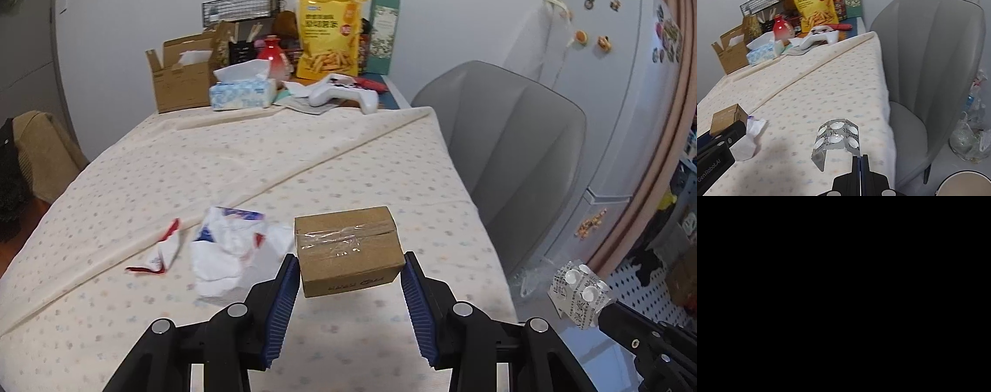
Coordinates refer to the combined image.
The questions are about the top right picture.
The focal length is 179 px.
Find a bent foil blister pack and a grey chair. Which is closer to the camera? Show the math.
Bent foil blister pack: pixel (837, 139), depth ~ 13.2 cm
Grey chair: pixel (933, 54), depth ~ 52.8 cm
Comparison: 13.2 < 52.8
Closer to the camera: bent foil blister pack
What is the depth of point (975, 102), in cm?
90.2
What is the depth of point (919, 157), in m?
0.56
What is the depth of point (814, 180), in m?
0.24
